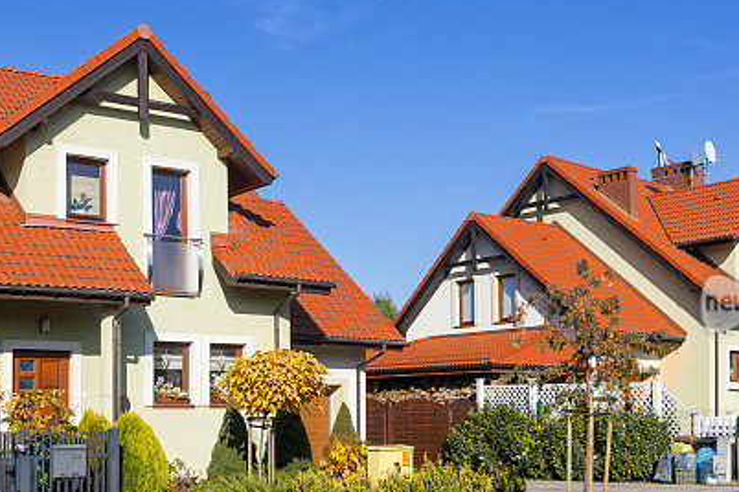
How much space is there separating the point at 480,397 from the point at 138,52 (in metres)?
13.3

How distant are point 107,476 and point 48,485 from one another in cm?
78

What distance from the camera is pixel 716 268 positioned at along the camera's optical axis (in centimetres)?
3432

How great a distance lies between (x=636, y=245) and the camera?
3396 centimetres

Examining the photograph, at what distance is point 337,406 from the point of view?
22773 mm

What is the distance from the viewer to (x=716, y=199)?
36087mm

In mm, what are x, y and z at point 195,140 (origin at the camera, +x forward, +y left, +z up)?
(20555, 3112, 1884)

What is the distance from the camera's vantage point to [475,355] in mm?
31066

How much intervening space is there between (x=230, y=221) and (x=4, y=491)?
935cm

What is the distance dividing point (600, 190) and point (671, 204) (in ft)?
7.99

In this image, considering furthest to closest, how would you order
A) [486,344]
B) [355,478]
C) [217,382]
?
1. [486,344]
2. [217,382]
3. [355,478]

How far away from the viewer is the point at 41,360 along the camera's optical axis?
17574 millimetres

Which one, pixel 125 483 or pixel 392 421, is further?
pixel 392 421

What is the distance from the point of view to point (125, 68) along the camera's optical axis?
65.4ft

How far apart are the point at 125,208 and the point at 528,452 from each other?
35.0 ft

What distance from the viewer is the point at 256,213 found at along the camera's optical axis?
75.6 ft

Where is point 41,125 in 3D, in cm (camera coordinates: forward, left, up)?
(1897, 542, 198)

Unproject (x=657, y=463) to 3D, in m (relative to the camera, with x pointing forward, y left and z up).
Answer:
(25.09, -6.39, -4.84)

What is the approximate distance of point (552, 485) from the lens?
77.5 ft

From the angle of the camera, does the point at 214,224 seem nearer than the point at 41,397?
No

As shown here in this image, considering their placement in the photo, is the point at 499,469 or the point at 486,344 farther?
the point at 486,344

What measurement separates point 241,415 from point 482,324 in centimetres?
1571

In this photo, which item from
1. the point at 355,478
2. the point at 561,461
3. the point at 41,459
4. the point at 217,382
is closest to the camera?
the point at 41,459
